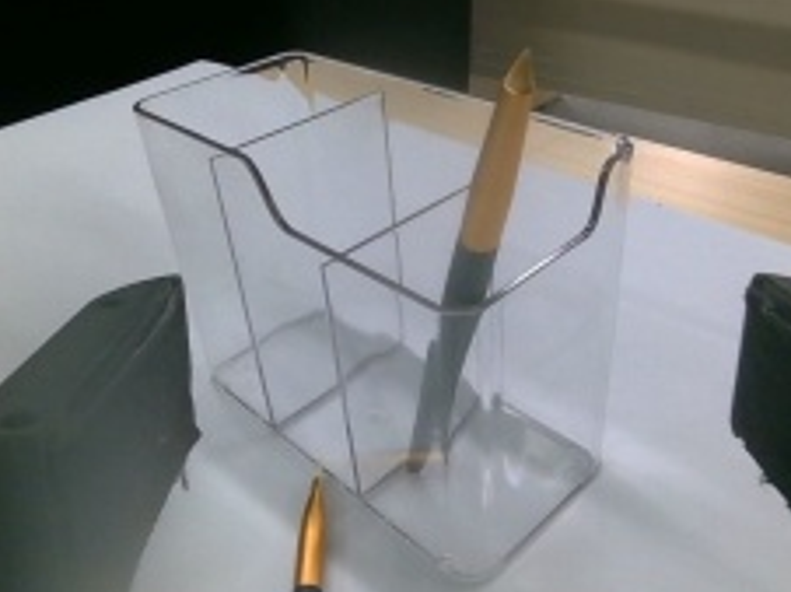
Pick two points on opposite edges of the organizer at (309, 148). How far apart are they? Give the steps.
Real span ≈ 11.6 cm
Edges: (346, 486), (391, 79)
Span in the image = sqrt((391 - 346)^2 + (486 - 79)^2) = 409 px
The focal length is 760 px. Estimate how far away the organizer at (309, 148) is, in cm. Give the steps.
Depth = focal length * real span / span in the image = 760 * 11.6 / 409 = 21.6 cm
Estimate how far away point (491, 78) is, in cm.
172.4
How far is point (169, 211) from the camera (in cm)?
22.1
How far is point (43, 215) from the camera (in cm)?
38.2
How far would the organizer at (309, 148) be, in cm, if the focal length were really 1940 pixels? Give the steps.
Depth = focal length * real span / span in the image = 1940 * 11.6 / 409 = 55.0 cm
